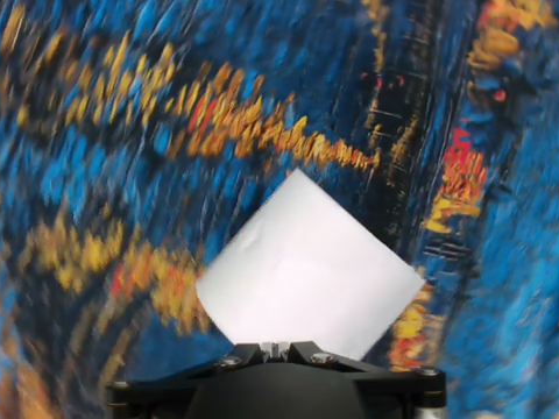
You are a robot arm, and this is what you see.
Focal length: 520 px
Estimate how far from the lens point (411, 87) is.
407 mm
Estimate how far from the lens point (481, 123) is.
411 mm
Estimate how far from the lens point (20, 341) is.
429 mm
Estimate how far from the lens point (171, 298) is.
424 mm
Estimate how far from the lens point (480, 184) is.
415 mm
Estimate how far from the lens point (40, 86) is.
408 mm
